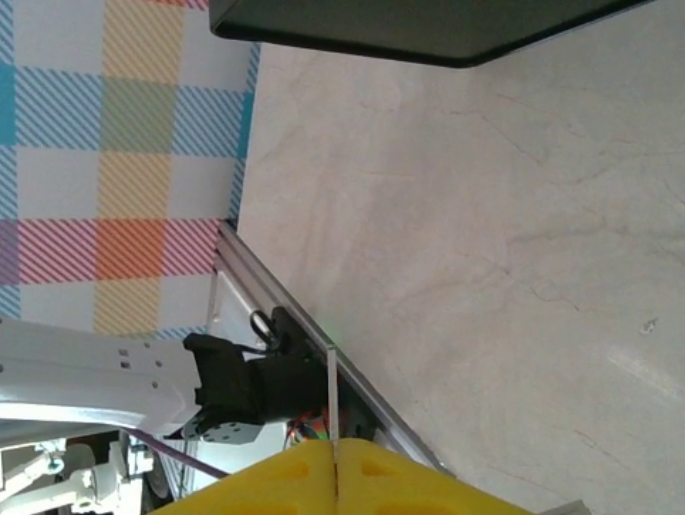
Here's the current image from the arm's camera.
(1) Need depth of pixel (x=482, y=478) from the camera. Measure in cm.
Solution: Around 36.3 cm
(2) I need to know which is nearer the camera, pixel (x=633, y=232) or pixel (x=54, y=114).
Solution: Pixel (x=633, y=232)
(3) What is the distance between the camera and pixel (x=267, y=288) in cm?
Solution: Around 63.7 cm
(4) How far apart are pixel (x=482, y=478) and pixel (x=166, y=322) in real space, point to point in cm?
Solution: Around 55.9 cm
